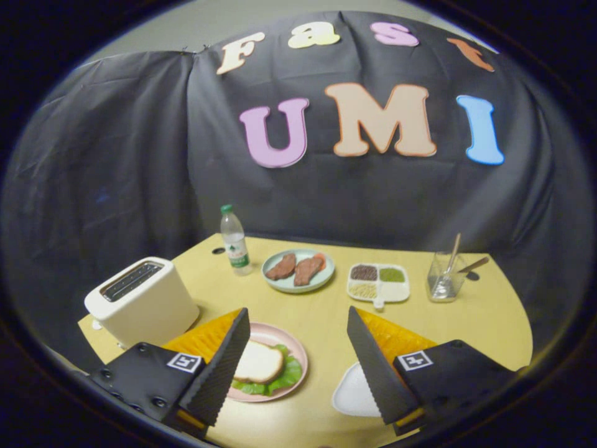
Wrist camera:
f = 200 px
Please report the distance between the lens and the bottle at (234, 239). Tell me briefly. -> The bottle at (234, 239) has a depth from the camera of 53.5 centimetres.
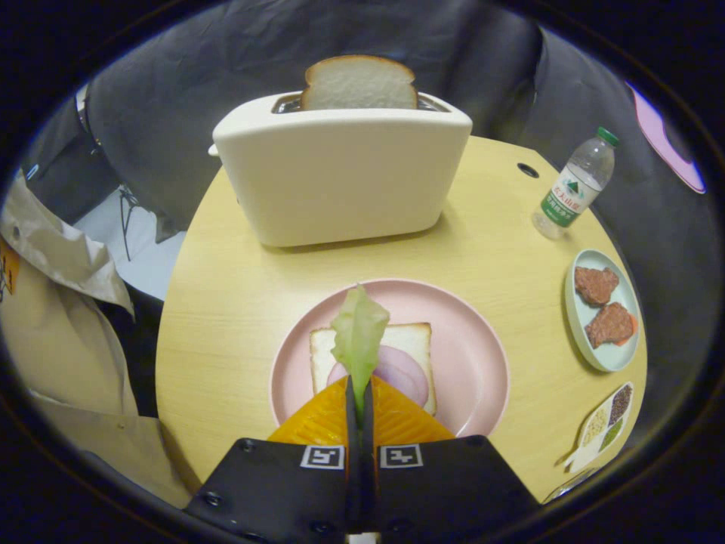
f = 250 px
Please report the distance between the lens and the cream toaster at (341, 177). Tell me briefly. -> The cream toaster at (341, 177) has a depth from the camera of 18.0 centimetres.
